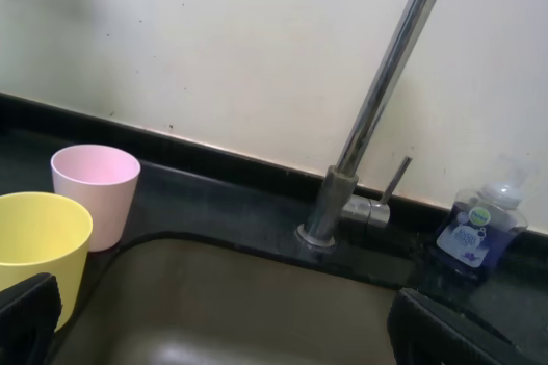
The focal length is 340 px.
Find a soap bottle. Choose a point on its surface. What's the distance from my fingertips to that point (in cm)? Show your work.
Where the fingertips would meet: at (225, 285), depth ≈ 9.9 cm
Soap bottle: at (486, 223), depth ≈ 42.1 cm
Ahead = object depth − fingertip depth = 42.1 − 9.9 = 32.2 cm
Right of the fingertips ≈ 32.7 cm
Down from the fingertips ≈ 2.2 cm
Distance = √(ahead² + right² + down²) = √(32.2² + 32.7² + 2.2²) = 45.9 cm
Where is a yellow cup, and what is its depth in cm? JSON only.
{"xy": [23, 233], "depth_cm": 26.4}
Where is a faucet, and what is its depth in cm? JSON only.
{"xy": [337, 205], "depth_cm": 38.5}
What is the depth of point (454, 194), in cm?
49.5
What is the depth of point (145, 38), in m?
0.44
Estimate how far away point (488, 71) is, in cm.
42.1
